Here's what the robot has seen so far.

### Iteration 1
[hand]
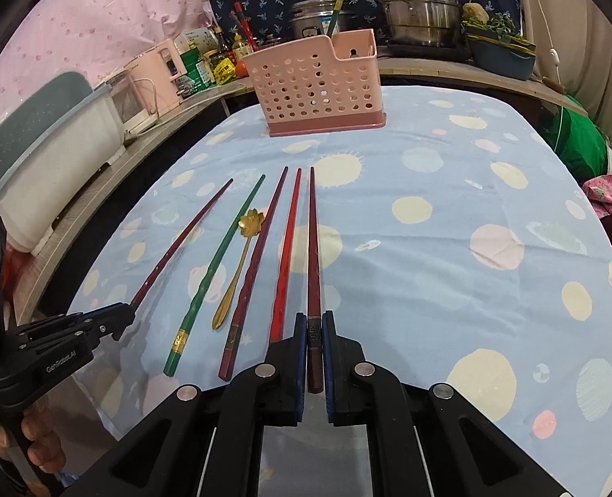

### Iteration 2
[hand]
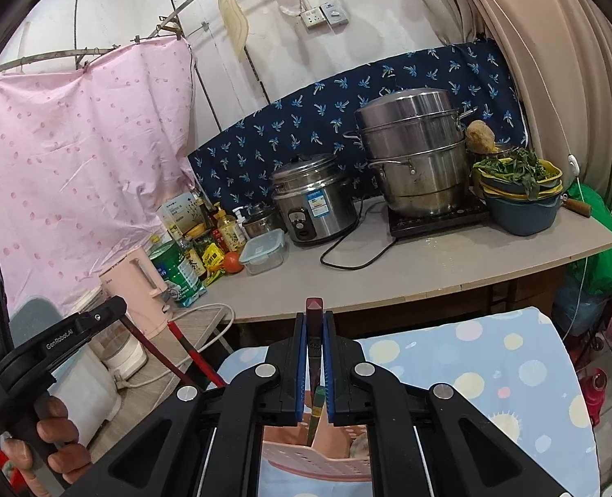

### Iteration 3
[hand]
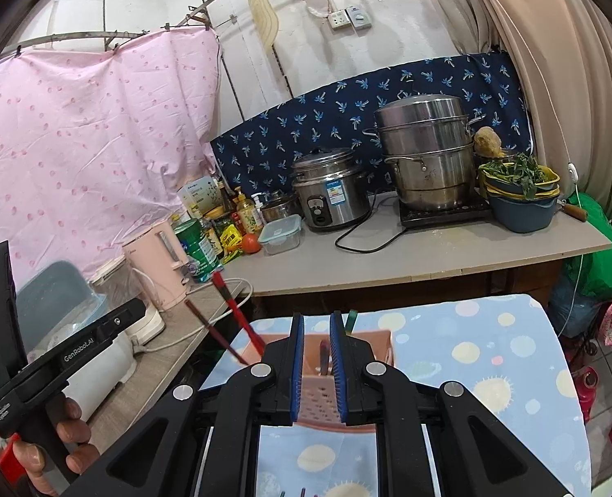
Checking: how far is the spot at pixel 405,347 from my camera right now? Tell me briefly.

Depth: 15.1 inches.

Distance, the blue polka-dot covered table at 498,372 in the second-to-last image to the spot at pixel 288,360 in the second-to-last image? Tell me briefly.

Roughly 13.9 inches in a straight line.

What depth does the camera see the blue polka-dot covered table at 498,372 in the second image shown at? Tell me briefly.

That's 9.9 inches.

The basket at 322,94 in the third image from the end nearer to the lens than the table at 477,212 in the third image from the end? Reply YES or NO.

NO

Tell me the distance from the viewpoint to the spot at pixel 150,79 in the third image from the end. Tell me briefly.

Roughly 19.1 inches from the viewpoint.

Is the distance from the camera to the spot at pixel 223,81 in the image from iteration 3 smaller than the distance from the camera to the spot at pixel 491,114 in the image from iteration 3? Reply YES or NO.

NO

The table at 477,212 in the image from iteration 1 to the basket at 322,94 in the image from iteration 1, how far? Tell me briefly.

9.9 inches or so.

